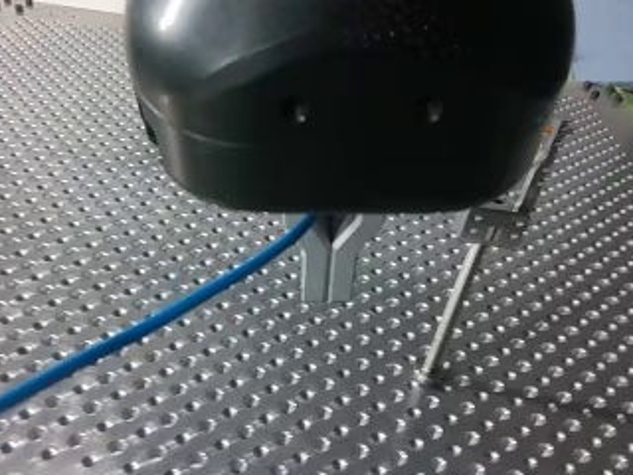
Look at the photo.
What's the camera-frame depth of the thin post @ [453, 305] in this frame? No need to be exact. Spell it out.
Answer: Three hundred twenty-one millimetres
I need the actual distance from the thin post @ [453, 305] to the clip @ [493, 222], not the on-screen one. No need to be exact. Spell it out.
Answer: Fifty-eight millimetres
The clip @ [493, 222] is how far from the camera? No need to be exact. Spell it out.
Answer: Two hundred eighty-three millimetres
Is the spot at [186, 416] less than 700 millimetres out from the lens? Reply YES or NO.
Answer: YES
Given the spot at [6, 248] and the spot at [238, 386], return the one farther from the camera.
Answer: The spot at [6, 248]
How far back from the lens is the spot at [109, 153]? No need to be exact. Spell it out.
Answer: Five hundred twelve millimetres
